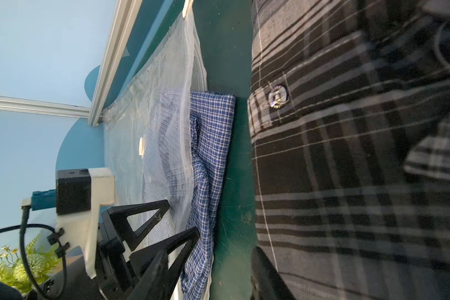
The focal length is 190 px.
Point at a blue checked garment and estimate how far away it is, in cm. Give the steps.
Position in the image: (211, 106)
Opposite edges: (203, 292), (213, 93)
Size in the image = √((213 − 203)² + (292 − 93)²) = 199 px
Real size ≈ 23.4 cm
Distance from the camera = focal length × real size ÷ size in the image = 190 × 23.4 ÷ 199 = 22.3 cm
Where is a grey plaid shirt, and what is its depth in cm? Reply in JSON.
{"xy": [360, 151], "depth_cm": 8.8}
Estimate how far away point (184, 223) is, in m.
0.255
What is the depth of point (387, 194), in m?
0.082
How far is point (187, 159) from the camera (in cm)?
24.3
